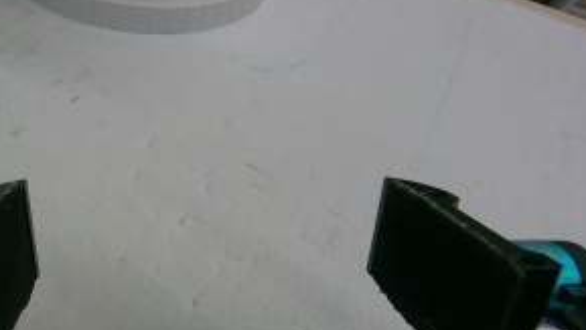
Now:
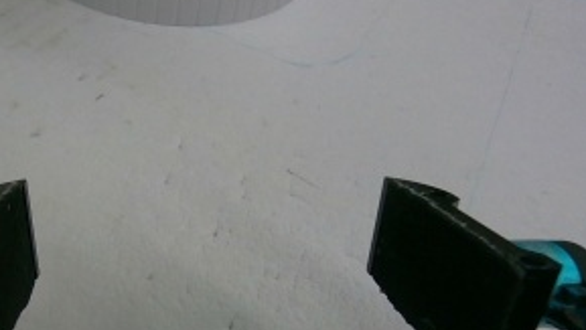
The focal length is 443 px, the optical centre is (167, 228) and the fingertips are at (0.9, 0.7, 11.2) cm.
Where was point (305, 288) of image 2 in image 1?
[263, 268]
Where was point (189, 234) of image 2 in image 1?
[157, 221]
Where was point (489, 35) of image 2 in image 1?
[434, 42]
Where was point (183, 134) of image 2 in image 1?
[152, 133]
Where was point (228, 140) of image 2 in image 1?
[193, 138]
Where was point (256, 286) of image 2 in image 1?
[218, 266]
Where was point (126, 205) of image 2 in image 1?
[100, 197]
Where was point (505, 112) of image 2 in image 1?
[446, 111]
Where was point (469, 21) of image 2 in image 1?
[416, 28]
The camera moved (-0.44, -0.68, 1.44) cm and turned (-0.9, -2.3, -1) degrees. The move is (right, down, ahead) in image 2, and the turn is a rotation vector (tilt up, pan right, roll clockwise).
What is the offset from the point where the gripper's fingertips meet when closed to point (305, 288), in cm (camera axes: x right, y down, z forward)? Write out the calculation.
In image 1: (263, 268)
Lens distortion: small
Without the rotation = (263, 268) rotated by (0.9, 2.3, 1) degrees = (281, 263)
Shift in y = 263 - 288 = -25 px
Pixels from centre = 263 - 228 = 35 px
Depth = (focal length * move down - pixels from centre * move ahead) / shift = (443 * (-0.68) - 35 * 1.44) / (-25) = (-301.24 - 50.4) / (-25) = -351.64 / (-25) = 14.1 cm
Right of the camera = (x - centre x) * depth / focal length = (305 - 167) * 14.1 / 443 = 4.4 cm
Down from the camera = (y - centre y) * depth / focal length = (288 - 228) * 14.1 / 443 = 1.9 cm
From the fingertips = (right, down, depth) - fingertips = (4.4, 1.9, 14.1) - (0.9, 0.7, 11.2) = (3.5, 1.2, 2.9) cm
Is that point where the fingertips would close? no
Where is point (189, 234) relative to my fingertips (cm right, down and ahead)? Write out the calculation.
In image 1: (157, 221)
Lens distortion: small
Without the rotation = (157, 221) rotated by (0.9, 2.3, 1) degrees = (175, 214)
Shift in y = 214 - 234 = -20 px
Pixels from centre = 214 - 228 = -14 px
Depth = (focal length * move down - pixels from centre * move ahead) / shift = (443 * (-0.68) - (-14) * 1.44) / (-20) = (-301.24 - (-20.16)) / (-20) = -281.08 / (-20) = 14.1 cm
Right of the camera = (x - centre x) * depth / focal length = (189 - 167) * 14.1 / 443 = 0.7 cm
Down from the camera = (y - centre y) * depth / focal length = (234 - 228) * 14.1 / 443 = 0.2 cm
From the fingertips = (right, down, depth) - fingertips = (0.7, 0.2, 14.1) - (0.9, 0.7, 11.2) = (-0.2, -0.5, 2.9) cm
Is that point where the fingertips would close? no
